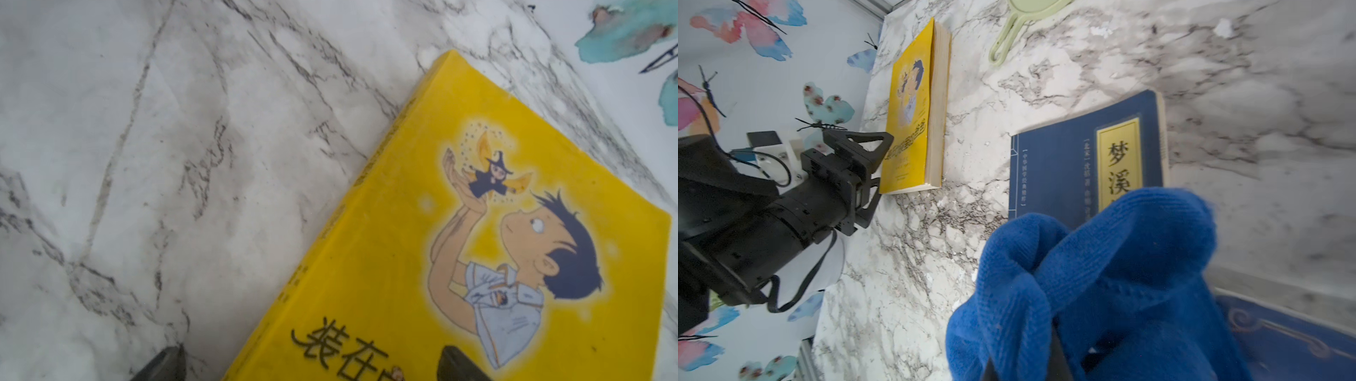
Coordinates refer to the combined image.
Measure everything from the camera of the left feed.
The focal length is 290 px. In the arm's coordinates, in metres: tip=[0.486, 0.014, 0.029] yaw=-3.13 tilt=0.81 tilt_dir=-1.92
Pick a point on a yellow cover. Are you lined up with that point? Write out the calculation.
Yellow cover: at (402, 245)
Spot straight below the gripper: (303, 354)
Error right in the image ~ 0.040 m
Error up in the image ~ 0.036 m
Image right, in the arm's axes = (cos(yaw), sin(yaw)) = (cos(-3.13), sin(-3.13)) = (-1.000, -0.012)
Image up, in the arm's axes = (-sin(yaw), cos(yaw)) = (0.012, -1.000)
Move = error right * image right + error up * image up = 0.040 * (-1.000, -0.012) + 0.036 * (0.012, -1.000) = (-0.040, -0.036) m
Goal = tip + move = (0.486, 0.014) + (-0.040, -0.036) = (0.446, -0.022) m
Distance to move = sqrt((-0.040)**2 + (-0.036)**2) = 0.054 m
Lined up (within 0.02 m)? 0.054 >= 0.02, so no
